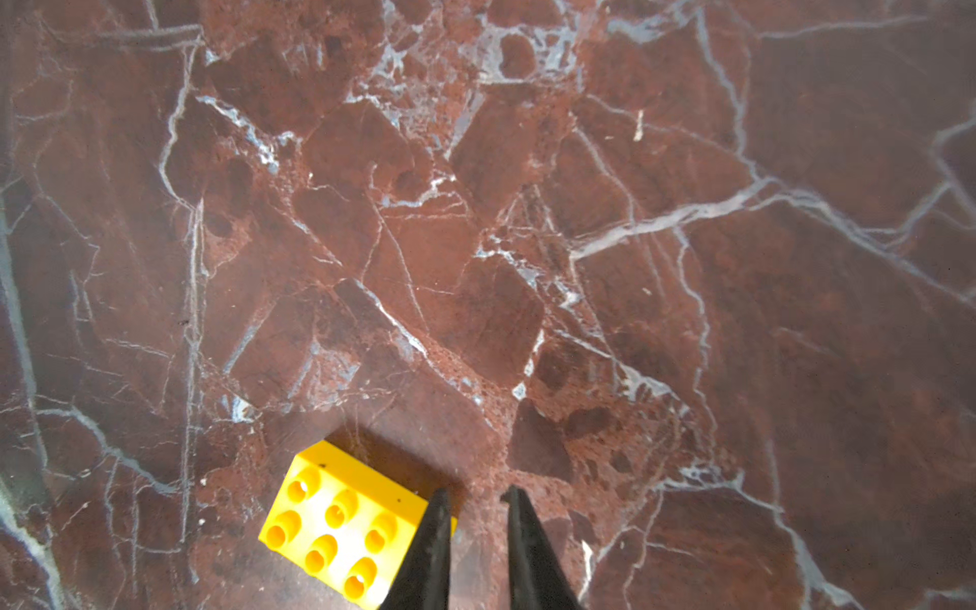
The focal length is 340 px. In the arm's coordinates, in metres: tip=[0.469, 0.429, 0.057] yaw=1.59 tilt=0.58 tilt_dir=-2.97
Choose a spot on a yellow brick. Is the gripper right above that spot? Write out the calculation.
Yellow brick: pixel (343, 534)
Going straight down, the gripper lands at: (489, 456)
Offset right in the picture ≈ -0.049 m
Offset up in the picture ≈ -0.021 m
Picture right, in the arm's axes = (cos(yaw), sin(yaw)) = (cos(1.59), sin(1.59)) = (-0.019, 1.000)
Picture up, in the arm's axes = (-sin(yaw), cos(yaw)) = (-1.000, -0.019)
Move = offset right × picture right + offset up × picture up = -0.049 × (-0.019, 1.000) + (-0.021) × (-1.000, -0.019) = (0.022, -0.049) m
New position = tip + move = (0.469, 0.429) + (0.022, -0.049) = (0.491, 0.380) m
Length of the move = √(0.022² + (-0.049)²) = 0.054 m
Lined up (within 0.02 m)? 0.054 ≥ 0.02, so no
